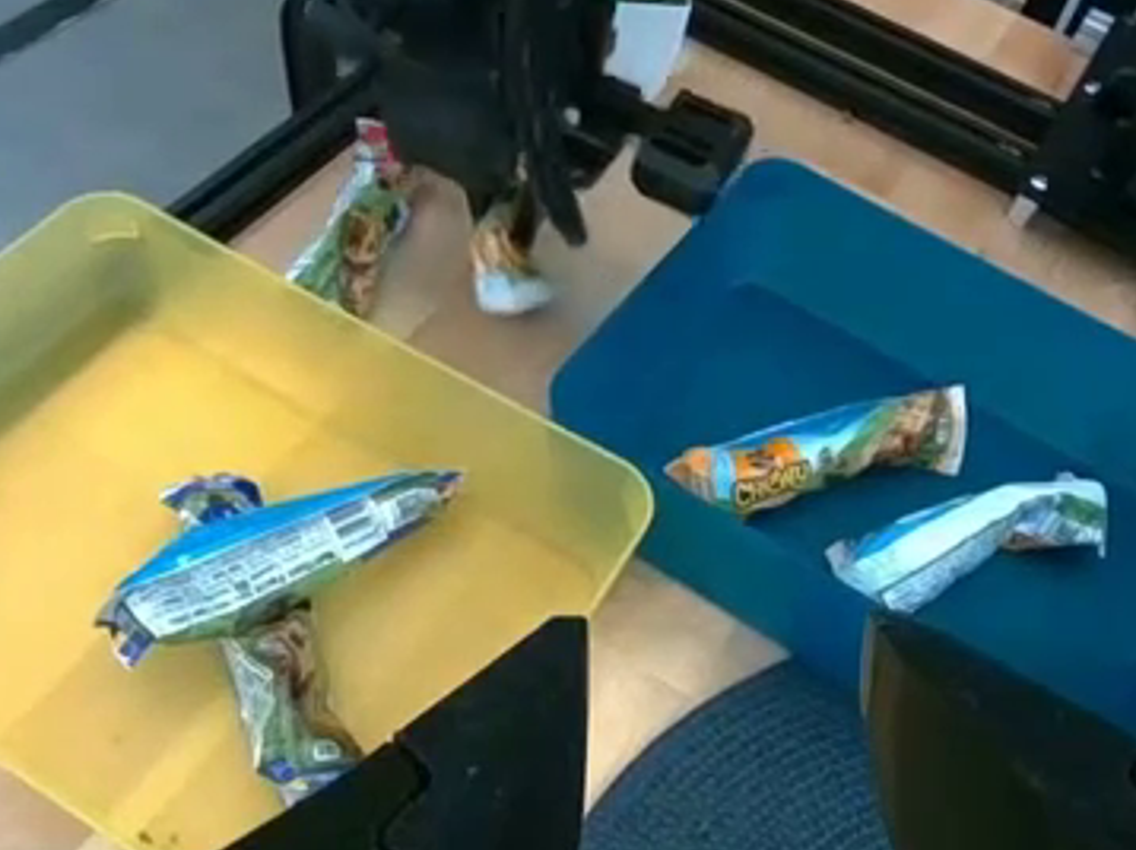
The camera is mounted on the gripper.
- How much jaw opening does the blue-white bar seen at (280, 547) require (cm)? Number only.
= 4.1
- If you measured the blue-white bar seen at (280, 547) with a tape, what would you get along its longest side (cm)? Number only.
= 11.6
